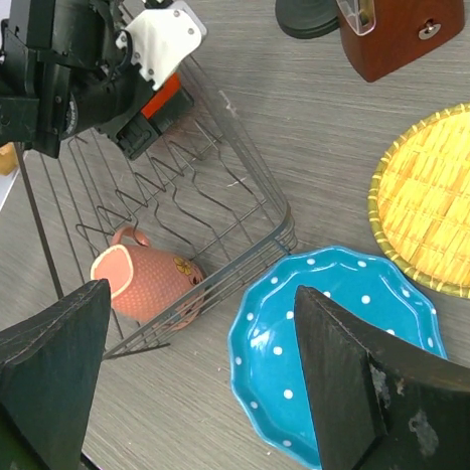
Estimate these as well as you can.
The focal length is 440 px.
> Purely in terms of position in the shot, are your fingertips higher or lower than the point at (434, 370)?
higher
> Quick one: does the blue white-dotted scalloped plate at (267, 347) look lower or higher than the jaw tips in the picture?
lower
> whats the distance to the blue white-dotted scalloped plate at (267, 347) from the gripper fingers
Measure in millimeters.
307
